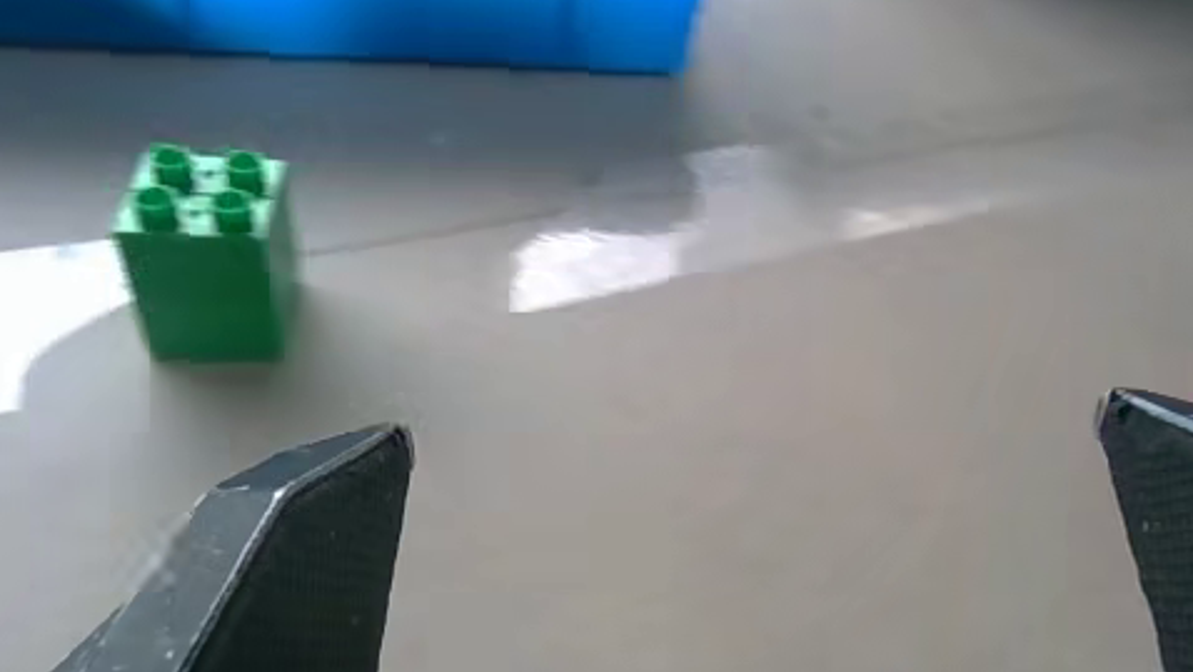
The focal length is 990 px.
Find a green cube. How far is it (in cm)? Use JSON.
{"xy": [208, 253], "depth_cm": 21.0}
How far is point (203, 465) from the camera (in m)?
0.211
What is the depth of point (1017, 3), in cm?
44.0
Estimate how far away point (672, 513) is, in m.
0.220
